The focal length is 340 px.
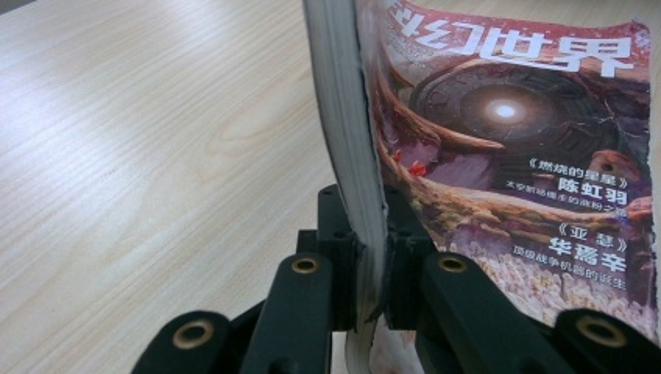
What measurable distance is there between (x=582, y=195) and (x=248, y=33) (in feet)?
0.84

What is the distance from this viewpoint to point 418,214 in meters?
0.15

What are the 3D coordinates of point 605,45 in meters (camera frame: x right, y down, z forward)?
(0.173, -0.089, 0.212)

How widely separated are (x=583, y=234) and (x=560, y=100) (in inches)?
3.38

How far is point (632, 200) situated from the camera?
0.15m

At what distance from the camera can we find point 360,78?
62 mm

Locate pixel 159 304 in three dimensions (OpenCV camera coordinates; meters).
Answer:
(-0.073, 0.050, 0.143)

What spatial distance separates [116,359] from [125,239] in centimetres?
5.6

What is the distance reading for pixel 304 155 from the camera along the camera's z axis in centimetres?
18.8

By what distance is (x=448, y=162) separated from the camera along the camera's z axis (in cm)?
17.0

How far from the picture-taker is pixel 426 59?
21.9 cm

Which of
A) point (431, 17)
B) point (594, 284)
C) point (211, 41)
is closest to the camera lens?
point (594, 284)

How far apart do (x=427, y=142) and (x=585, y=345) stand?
13.5 cm

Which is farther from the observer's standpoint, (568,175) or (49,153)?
(49,153)

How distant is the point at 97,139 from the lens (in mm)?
210

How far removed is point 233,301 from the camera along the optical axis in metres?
0.14

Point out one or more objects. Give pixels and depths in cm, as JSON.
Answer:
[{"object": "magazine", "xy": [501, 156], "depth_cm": 16.9}]

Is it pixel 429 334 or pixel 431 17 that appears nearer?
pixel 429 334
